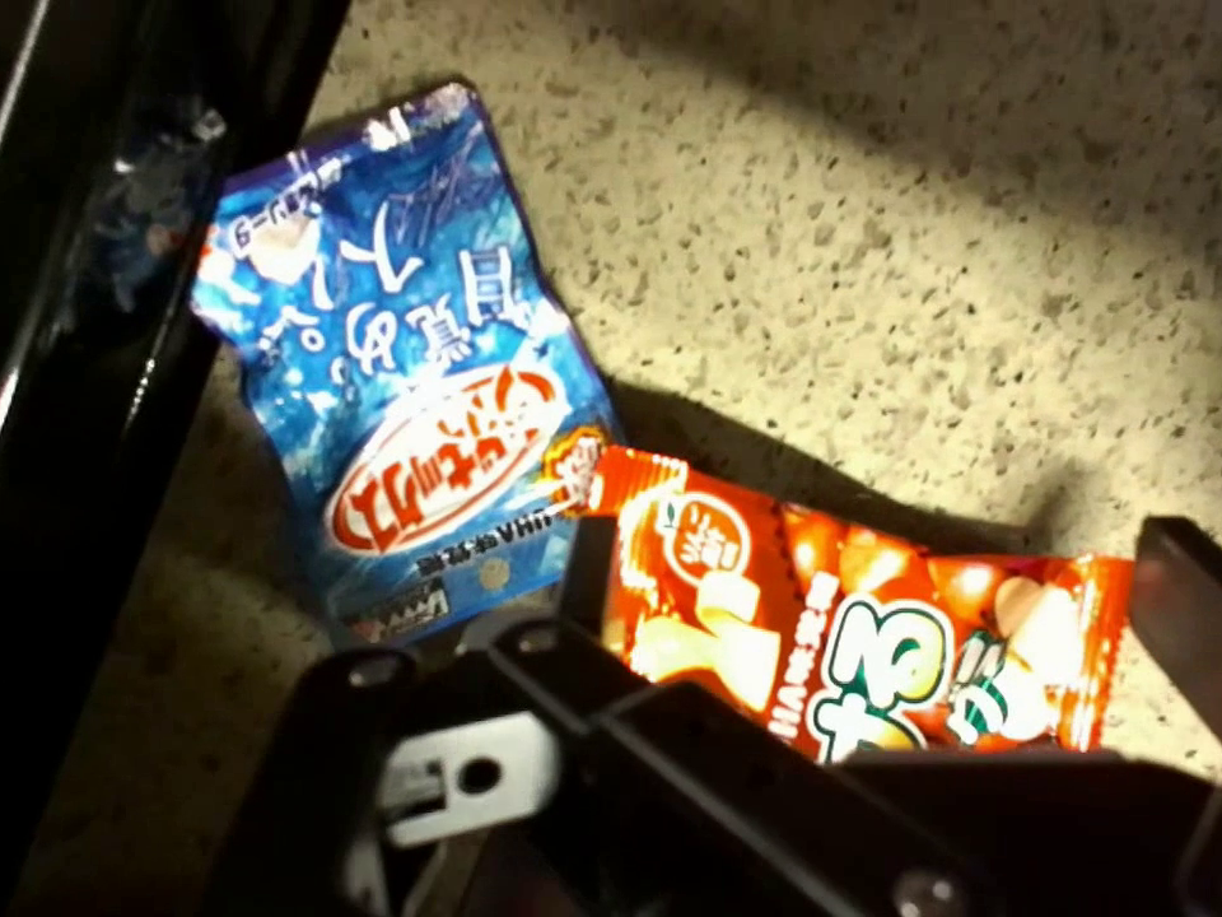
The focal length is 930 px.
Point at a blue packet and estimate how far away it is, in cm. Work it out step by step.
Location: (427, 399)
Edge pixels: (316, 146), (502, 602)
Size in the image = sqrt((502 - 316)**2 + (602 - 146)**2) = 492 px
Physical size ~ 11.6 cm
Distance from the camera = focal length * physical size / size in the image = 930 * 11.6 / 492 = 21.9 cm
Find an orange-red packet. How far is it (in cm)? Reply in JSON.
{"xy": [873, 645], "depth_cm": 22.8}
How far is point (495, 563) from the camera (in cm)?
22.8
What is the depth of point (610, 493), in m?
0.219
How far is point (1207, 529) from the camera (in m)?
0.244
